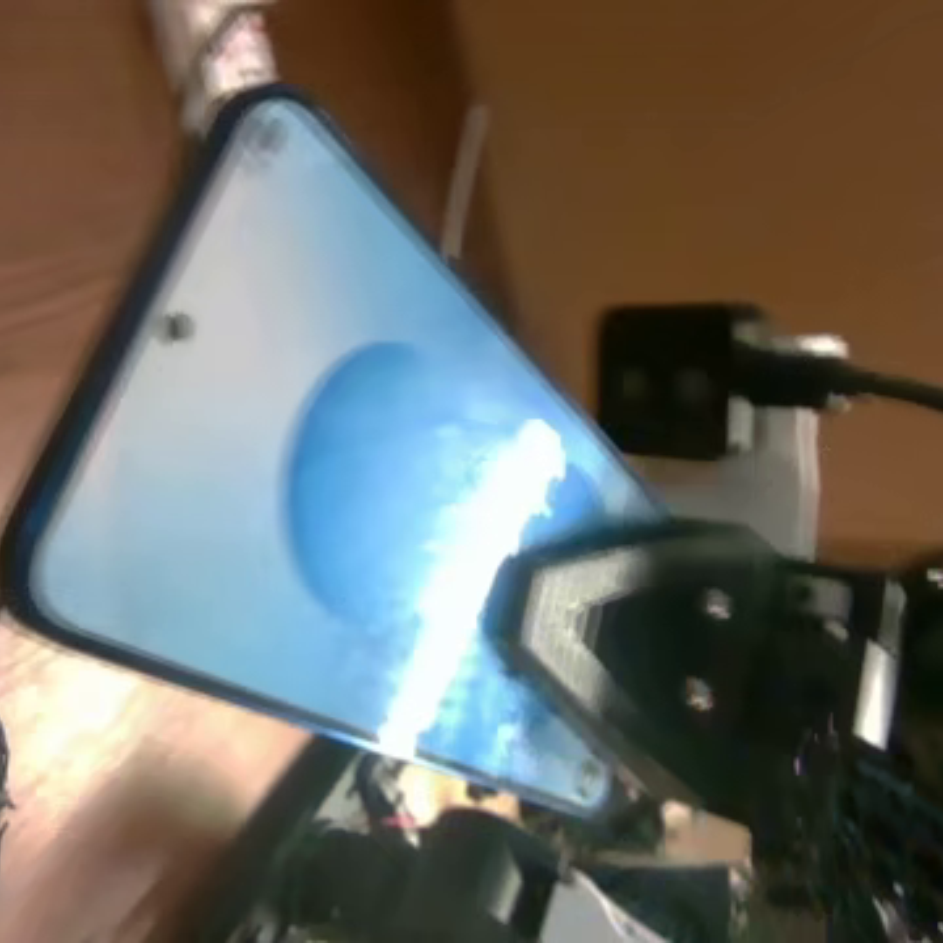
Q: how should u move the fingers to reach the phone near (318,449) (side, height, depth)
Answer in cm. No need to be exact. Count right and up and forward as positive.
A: [-1, 2, 4]
